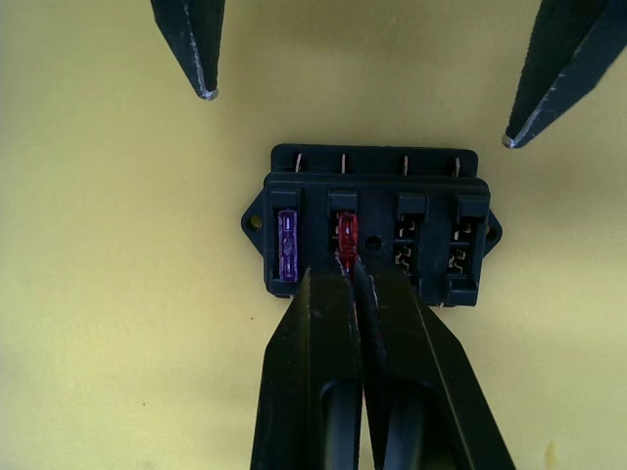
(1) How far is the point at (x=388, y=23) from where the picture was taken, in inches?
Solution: Approx. 4.6 inches
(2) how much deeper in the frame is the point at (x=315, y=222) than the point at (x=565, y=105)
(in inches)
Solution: Approx. 1.1 inches
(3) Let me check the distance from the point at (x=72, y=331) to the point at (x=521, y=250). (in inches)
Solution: Approx. 6.2 inches
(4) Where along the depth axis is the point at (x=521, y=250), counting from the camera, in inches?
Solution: Approx. 5.0 inches
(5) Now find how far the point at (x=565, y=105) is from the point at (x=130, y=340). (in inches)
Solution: Approx. 5.7 inches
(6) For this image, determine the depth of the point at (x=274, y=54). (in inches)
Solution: Approx. 4.5 inches
